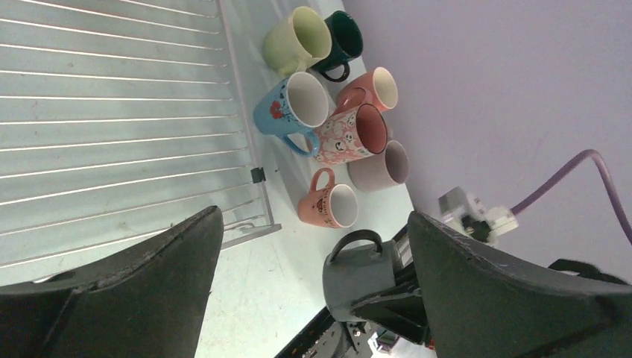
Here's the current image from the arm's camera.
<question>What's the depth of the spot at pixel 367,86 in this frame? Give it in inches. No need to be exact. Format: JSON</question>
<answer>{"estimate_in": 23}</answer>
<question>Please determine how far apart the spot at pixel 356,324 and the spot at pixel 367,86 are. Give it in inches. No need to be exact. Format: JSON</question>
<answer>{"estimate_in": 17}</answer>
<question>Need to know the nearer one: the spot at pixel 356,324 or the spot at pixel 70,48. Format: JSON</question>
<answer>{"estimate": "spot at pixel 70,48"}</answer>
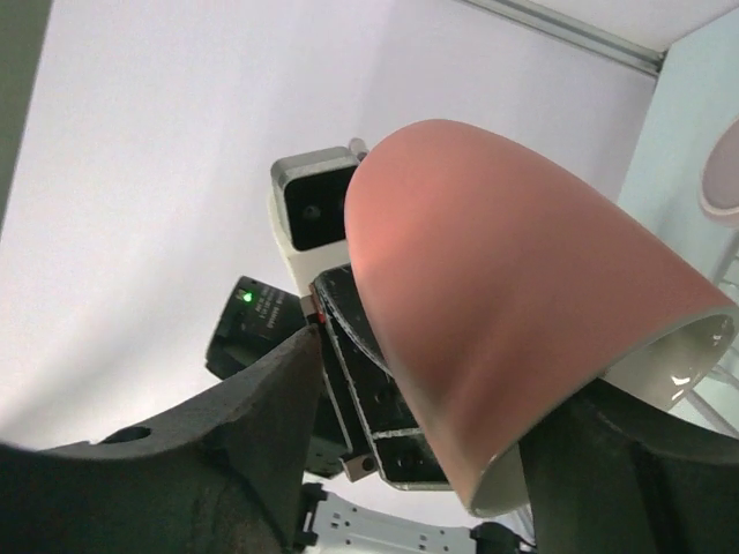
<question>What's the depth of the spot at pixel 12,102 in this frame? Give it in inches. No need to be exact. Format: JSON</question>
<answer>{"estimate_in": 45}</answer>
<question>Please determine how far apart the spot at pixel 22,234 and the spot at pixel 664,169 are. Give it in inches. No need to be exact. Format: JSON</question>
<answer>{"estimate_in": 40}</answer>
<question>Need to know the nearer one: the spot at pixel 198,65 or the spot at pixel 664,169. Format: JSON</question>
<answer>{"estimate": "spot at pixel 664,169"}</answer>
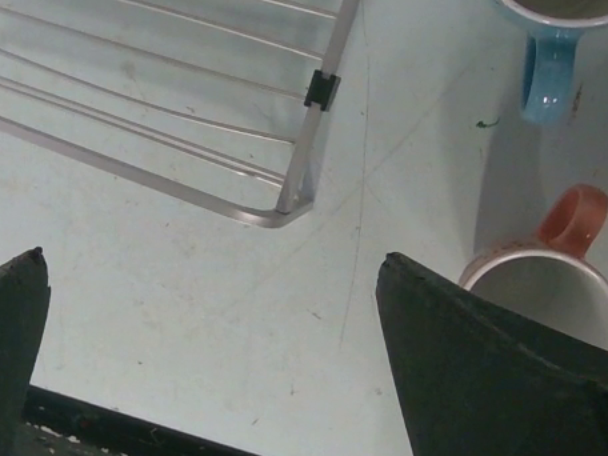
<question>What's the depth of the spot at pixel 151,26 in this frame? Give it in inches. No need to be exact. Format: JSON</question>
<answer>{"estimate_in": 15}</answer>
<question>Please determine how far apart the spot at pixel 432,398 and the spot at pixel 44,119 are. Give it in inches. No need to be exact. Format: JSON</question>
<answer>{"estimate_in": 15}</answer>
<question>Need to know the nearer one: the spot at pixel 68,91 or the spot at pixel 428,408. Format: JSON</question>
<answer>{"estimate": "spot at pixel 428,408"}</answer>
